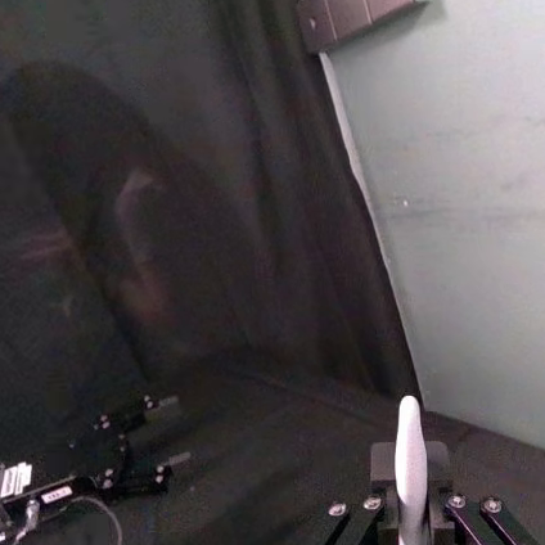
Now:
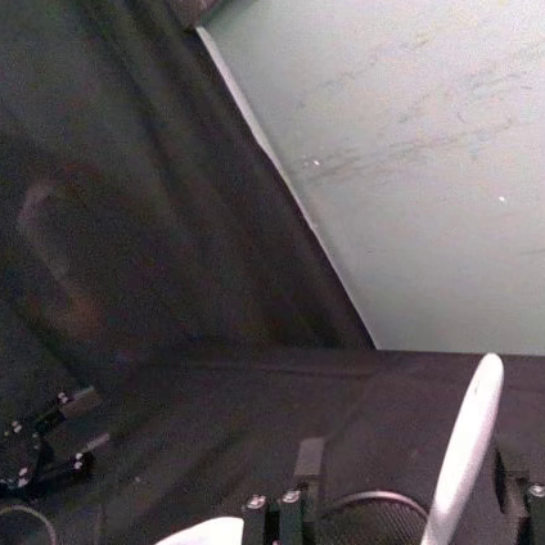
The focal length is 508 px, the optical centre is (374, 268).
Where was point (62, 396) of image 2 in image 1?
[148, 400]
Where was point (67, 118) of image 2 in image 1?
[184, 117]
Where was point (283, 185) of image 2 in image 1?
[366, 217]
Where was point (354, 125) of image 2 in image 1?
[453, 179]
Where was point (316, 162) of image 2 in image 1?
[406, 202]
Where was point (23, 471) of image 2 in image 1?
[109, 472]
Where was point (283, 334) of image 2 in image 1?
[332, 357]
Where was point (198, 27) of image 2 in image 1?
[322, 54]
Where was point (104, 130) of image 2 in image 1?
[214, 133]
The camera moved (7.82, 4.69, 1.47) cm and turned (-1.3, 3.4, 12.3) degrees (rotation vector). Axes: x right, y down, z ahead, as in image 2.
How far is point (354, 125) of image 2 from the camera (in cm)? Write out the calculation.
Match in image 1: (453, 179)
Lens distortion: small
Corrected for the turn = (453, 179) rotated by (1.3, -3.4, -12.3) degrees = (401, 156)
Parallax in x = 401 − 354 = 47 px
Pixels from centre = 401 − 374 = 27 px
Depth = (focal length × move right − pixels from centre × move ahead) ÷ parallax = (508 × 7.82 − 27 × 1.47) ÷ 47 = (3972.56 − 39.69) ÷ 47 = 3932.87 ÷ 47 = 83.7 cm
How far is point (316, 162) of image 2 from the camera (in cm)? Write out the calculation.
Match in image 1: (406, 202)
Lens distortion: small
Corrected for the turn = (406, 202) rotated by (1.3, -3.4, -12.3) degrees = (360, 188)
Parallax in x = 360 − 316 = 44 px
Pixels from centre = 360 − 374 = -14 px
Depth = (focal length × move right − pixels from centre × move ahead) ÷ parallax = (508 × 7.82 − (-14) × 1.47) ÷ 44 = (3972.56 − (-20.58)) ÷ 44 = 3993.14 ÷ 44 = 90.8 cm
